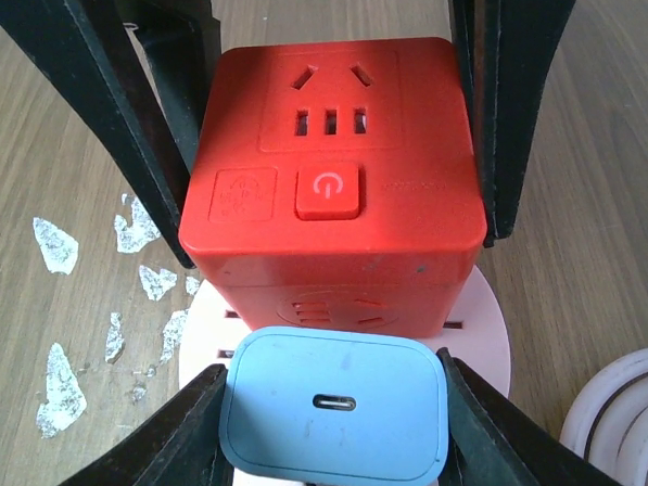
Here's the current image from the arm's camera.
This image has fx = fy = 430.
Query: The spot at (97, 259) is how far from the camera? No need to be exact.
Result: 18 cm.
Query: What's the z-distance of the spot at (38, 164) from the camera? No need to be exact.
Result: 21 cm.
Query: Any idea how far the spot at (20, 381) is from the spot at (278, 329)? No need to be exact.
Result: 14 cm.
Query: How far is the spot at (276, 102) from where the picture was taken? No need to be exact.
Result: 9 cm.
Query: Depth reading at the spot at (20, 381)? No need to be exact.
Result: 16 cm.
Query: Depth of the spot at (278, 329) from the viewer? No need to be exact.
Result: 9 cm.
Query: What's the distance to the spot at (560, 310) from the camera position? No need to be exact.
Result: 16 cm.
